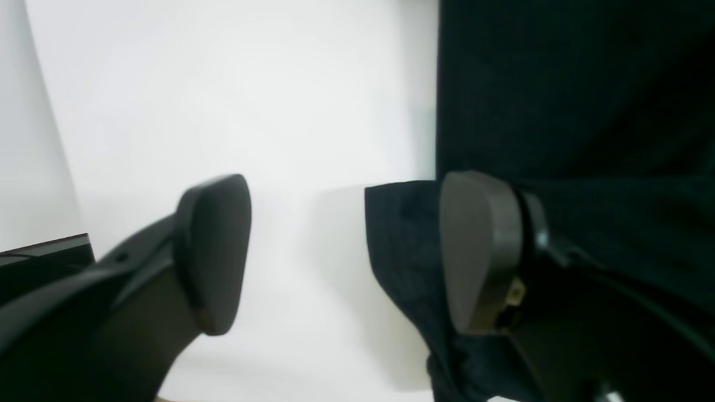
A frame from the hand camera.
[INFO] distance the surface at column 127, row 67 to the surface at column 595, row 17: 31.1 centimetres.
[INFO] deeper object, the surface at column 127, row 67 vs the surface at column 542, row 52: The surface at column 127, row 67.
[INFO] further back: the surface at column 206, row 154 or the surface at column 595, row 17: The surface at column 206, row 154.
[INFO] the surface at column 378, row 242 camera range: 22.2 centimetres.
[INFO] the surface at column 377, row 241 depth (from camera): 22.3 centimetres.
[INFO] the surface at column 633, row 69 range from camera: 17.4 centimetres.
